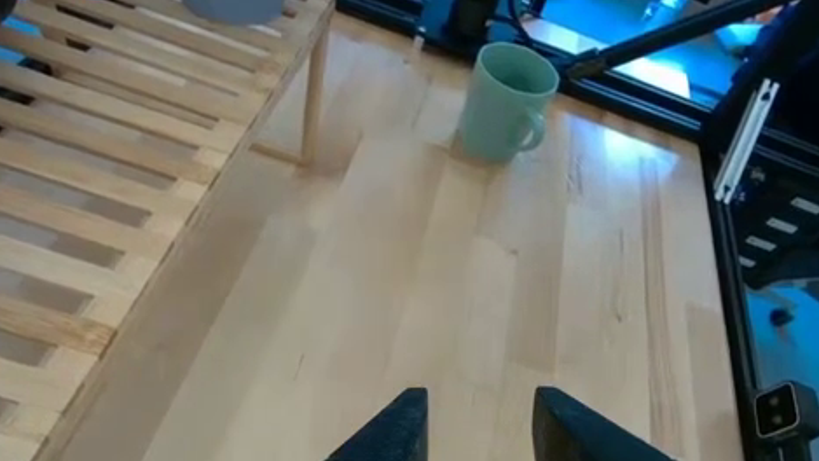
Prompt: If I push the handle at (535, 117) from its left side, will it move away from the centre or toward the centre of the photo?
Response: Away from the centre.

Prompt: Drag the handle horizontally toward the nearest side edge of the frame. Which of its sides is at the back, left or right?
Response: Left.

